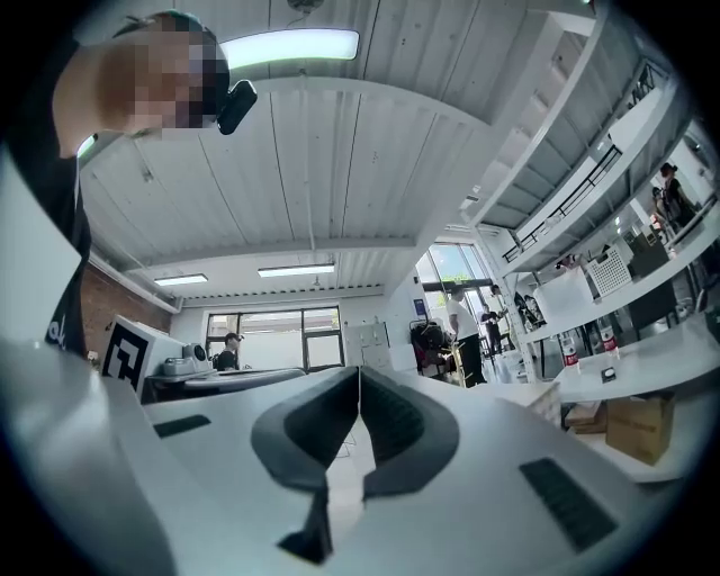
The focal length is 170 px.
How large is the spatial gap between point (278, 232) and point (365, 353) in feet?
8.961

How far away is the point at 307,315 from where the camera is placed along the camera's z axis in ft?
13.906

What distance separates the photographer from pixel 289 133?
1.155 m

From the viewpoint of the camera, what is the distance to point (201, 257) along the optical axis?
2.031 m

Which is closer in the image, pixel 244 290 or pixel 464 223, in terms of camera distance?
pixel 244 290

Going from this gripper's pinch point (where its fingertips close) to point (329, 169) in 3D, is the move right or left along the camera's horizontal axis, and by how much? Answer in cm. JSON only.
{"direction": "left", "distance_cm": 30.1}

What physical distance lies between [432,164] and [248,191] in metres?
2.126

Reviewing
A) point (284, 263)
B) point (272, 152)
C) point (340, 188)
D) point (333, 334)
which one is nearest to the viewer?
point (272, 152)

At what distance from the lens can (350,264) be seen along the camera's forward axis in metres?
3.357

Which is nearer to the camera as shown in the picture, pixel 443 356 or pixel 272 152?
pixel 272 152

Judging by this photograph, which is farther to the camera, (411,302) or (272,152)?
(411,302)

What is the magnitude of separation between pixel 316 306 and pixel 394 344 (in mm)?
2118

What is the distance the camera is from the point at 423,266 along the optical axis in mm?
5562

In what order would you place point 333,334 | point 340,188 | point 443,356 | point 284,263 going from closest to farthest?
point 340,188 < point 284,263 < point 443,356 < point 333,334

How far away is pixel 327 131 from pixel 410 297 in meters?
4.185

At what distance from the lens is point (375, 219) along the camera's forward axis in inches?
92.53

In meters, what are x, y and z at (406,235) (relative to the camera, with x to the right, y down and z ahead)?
(0.817, -0.847, 2.755)

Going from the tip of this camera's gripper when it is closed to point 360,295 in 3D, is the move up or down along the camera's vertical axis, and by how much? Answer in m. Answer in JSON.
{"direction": "down", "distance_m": 0.195}

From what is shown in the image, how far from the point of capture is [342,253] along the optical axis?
9.763ft

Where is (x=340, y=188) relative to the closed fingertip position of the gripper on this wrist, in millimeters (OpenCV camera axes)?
(-203, -1181, 1699)

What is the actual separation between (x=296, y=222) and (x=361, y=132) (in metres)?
1.360

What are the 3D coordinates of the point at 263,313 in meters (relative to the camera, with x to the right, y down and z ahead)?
(-2.442, 0.716, 4.028)

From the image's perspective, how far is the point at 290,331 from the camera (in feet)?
12.982

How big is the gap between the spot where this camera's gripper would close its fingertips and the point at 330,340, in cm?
421.3

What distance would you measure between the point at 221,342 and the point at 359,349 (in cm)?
348.6

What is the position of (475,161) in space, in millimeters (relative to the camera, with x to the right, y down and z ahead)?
(1250, -1330, 1360)

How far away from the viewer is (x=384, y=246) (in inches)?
103.29
